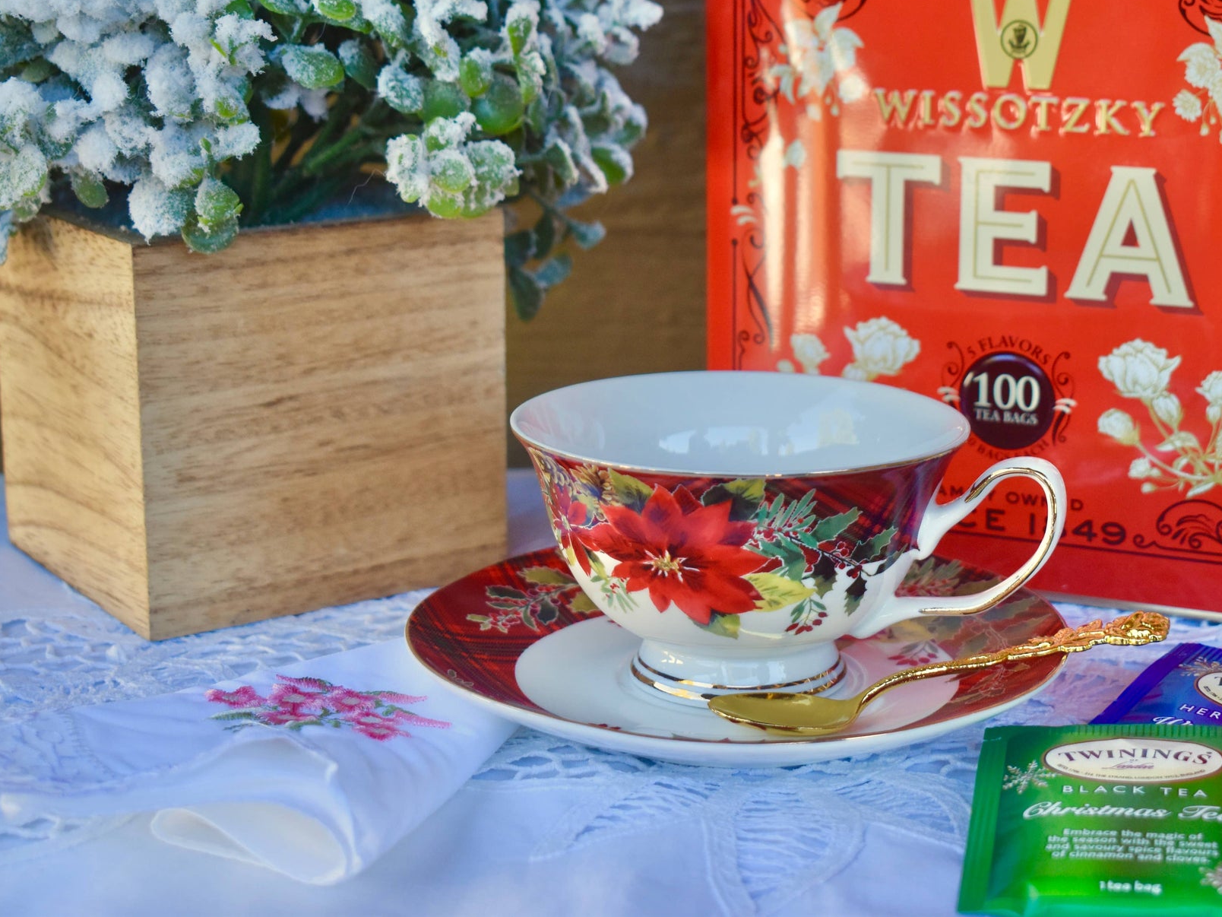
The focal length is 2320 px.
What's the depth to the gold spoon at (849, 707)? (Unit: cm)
49.0 centimeters
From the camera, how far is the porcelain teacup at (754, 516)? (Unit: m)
0.479 meters
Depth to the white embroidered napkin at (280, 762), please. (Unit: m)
0.448 meters
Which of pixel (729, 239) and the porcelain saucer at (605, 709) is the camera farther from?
pixel (729, 239)
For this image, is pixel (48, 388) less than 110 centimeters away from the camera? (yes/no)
yes
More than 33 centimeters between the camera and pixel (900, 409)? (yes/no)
yes
